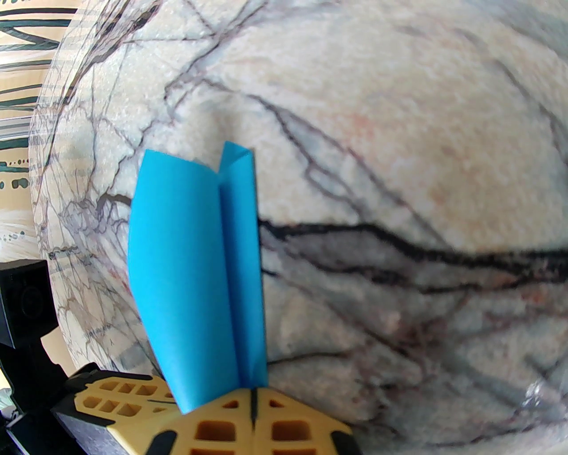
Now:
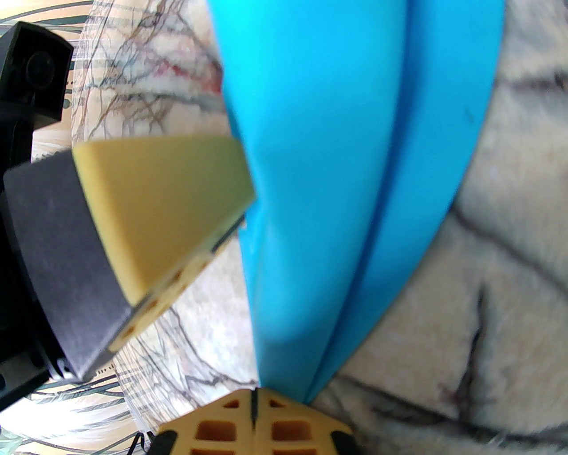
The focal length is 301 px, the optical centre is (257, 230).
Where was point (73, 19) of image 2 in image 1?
[23, 101]
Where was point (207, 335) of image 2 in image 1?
hidden
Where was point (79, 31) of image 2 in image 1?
[29, 109]
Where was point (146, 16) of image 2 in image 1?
[88, 199]
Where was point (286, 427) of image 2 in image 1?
on the gripper
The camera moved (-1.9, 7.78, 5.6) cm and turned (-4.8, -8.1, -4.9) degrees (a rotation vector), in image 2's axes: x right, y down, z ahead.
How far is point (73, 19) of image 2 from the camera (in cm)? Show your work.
Same point in image 1: (23, 101)
Lens distortion: too large to triangulate
Depth by eye ~ 34.0 cm
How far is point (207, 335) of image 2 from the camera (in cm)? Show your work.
Same point in image 1: hidden, so can't triangulate
Depth by eye ~ 12.2 cm
